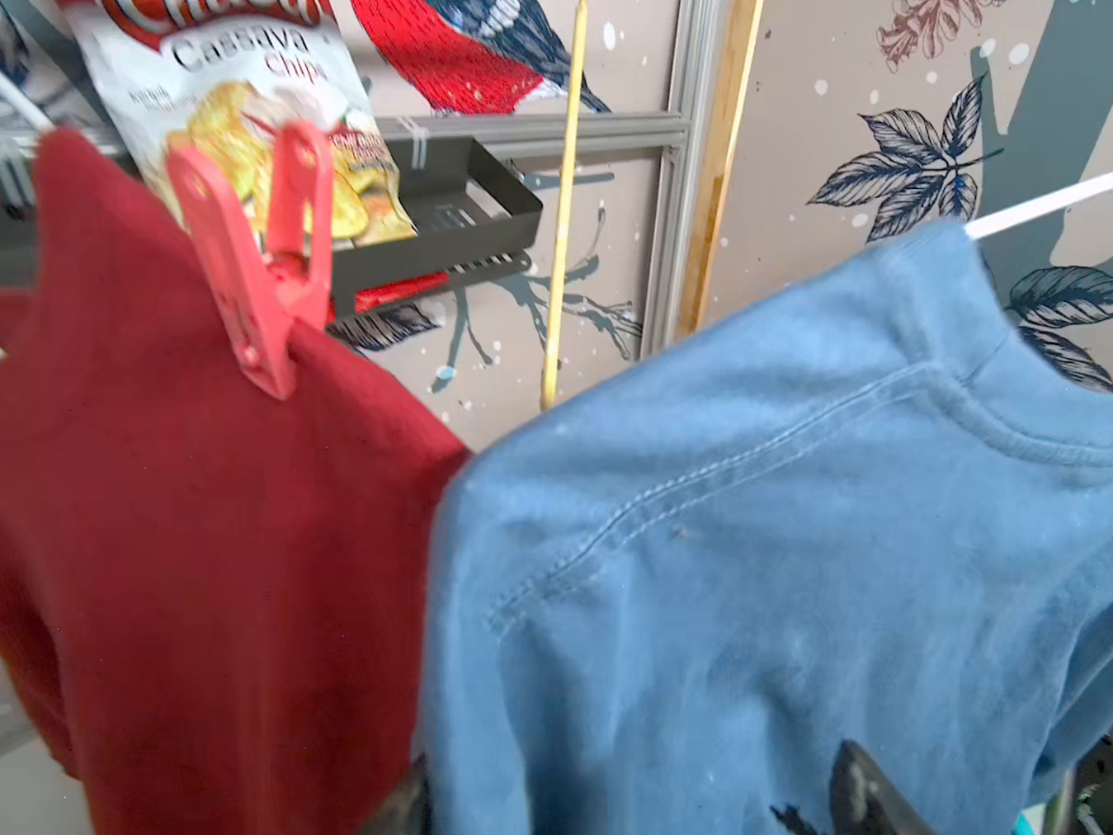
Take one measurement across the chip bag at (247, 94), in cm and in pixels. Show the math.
Real size ≈ 16.5 cm
Edges: (126, 146), (348, 53)
Apparent size = sqrt((348 - 126)^2 + (146 - 53)^2) = 241 px
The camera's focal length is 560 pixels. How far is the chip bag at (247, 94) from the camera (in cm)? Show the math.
Distance = focal length * real size / apparent size = 560 * 16.5 / 241 = 38.3 cm
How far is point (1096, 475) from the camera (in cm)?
18.9
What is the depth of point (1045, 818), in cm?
51.8
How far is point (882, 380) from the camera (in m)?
0.128
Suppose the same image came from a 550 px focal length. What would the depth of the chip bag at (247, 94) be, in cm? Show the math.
Distance = focal length * real size / apparent size = 550 * 16.5 / 241 = 37.7 cm
